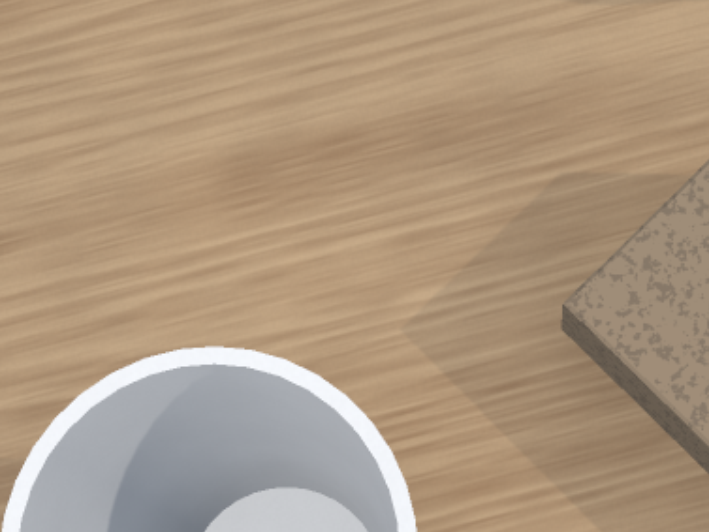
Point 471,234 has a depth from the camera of 47.1 centimetres.
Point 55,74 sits 48.7 centimetres from the camera.
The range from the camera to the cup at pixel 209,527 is 45.9 centimetres.
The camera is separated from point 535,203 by 47.1 centimetres.
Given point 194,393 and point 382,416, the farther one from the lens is point 382,416.
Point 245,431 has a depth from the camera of 40.5 centimetres.
